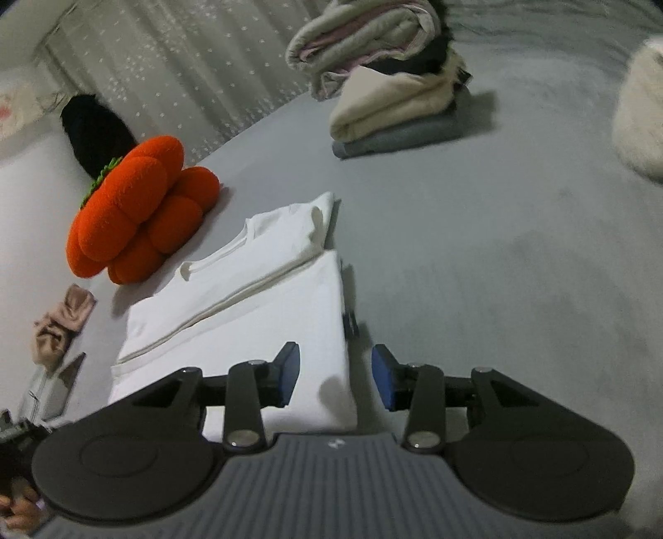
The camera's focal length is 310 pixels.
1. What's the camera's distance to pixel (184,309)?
about 0.342 metres
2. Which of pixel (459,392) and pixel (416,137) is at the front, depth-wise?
pixel (459,392)
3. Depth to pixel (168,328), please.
about 0.334 metres
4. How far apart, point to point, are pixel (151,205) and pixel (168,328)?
about 0.301 metres
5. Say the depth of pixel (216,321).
about 0.304 metres
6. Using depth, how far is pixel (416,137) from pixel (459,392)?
about 0.341 metres
